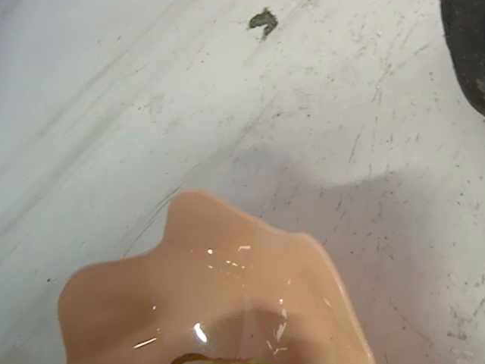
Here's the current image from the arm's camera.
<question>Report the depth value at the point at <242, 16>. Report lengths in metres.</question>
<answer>approximately 0.420 m</answer>
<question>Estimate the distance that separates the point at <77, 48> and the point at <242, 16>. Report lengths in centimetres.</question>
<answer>approximately 24.4 cm</answer>
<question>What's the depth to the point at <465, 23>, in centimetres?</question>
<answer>approximately 21.5 cm</answer>
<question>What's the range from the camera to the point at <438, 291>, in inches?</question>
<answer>approximately 9.6 in</answer>
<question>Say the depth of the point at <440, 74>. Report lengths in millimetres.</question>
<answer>approximately 270 mm</answer>
